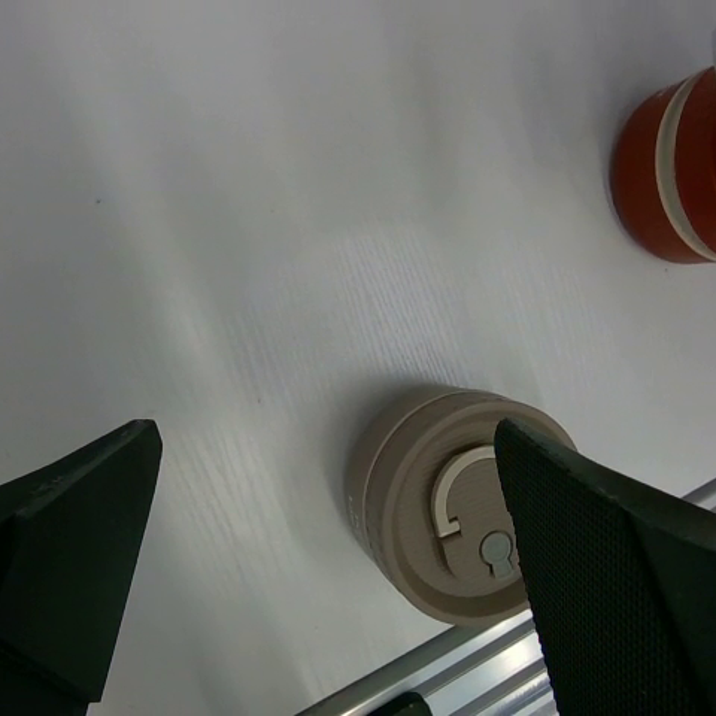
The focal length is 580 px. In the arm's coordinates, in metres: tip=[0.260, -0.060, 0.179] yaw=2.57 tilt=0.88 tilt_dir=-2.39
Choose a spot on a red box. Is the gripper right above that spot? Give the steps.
Red box: at (697, 172)
Where the gripper would land: (235, 388)
Error right in the picture ≈ 0.240 m
Error up in the picture ≈ 0.114 m
Picture right, in the arm's axes = (cos(yaw), sin(yaw)) = (cos(2.57), sin(2.57)) = (-0.841, 0.541)
Picture up, in the arm's axes = (-sin(yaw), cos(yaw)) = (-0.541, -0.841)
Move = error right · picture right + error up · picture up = 0.240 · (-0.841, 0.541) + 0.114 · (-0.541, -0.841) = (-0.264, 0.034) m
New position = tip + move = (0.260, -0.060) + (-0.264, 0.034) = (-0.004, -0.026) m
Distance to move = √((-0.264)² + 0.034²) = 0.266 m
Lined up (within 0.02 m)? 0.266 ≥ 0.02, so no
